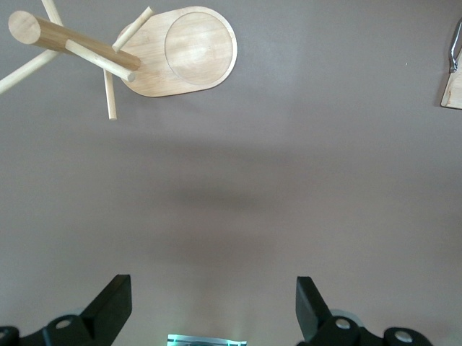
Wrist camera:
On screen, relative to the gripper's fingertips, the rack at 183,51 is higher.
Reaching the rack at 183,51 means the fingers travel 8 cm to the left, 25 cm up and 35 cm forward.
